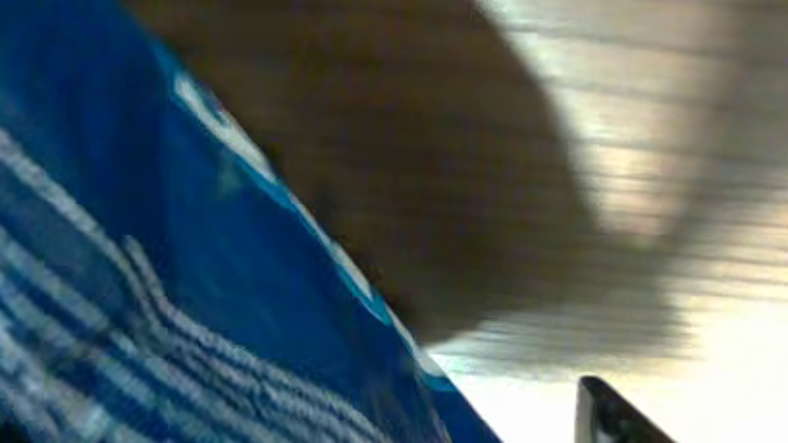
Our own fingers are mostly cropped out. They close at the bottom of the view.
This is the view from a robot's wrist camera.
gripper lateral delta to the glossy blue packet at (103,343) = left: 2.6 cm
